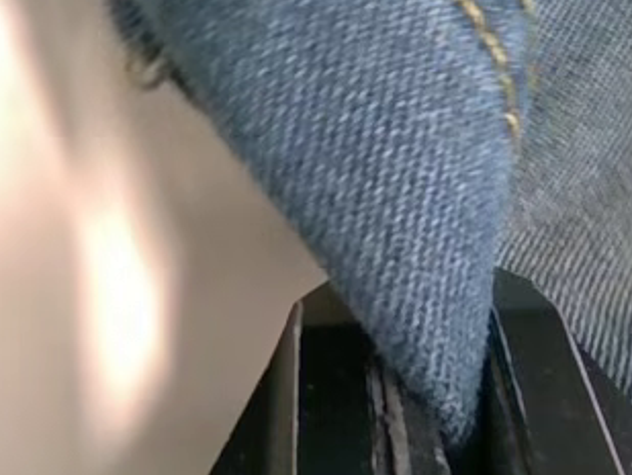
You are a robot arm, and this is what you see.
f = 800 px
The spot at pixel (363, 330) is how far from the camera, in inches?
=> Around 2.6 in
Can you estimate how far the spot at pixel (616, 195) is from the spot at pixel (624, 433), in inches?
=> Around 1.6 in
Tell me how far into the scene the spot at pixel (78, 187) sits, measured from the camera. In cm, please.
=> Around 9.6 cm
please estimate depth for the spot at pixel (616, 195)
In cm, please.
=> Around 9.6 cm
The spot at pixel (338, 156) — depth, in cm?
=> Around 6.4 cm
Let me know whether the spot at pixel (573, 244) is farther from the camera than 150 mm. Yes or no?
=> No
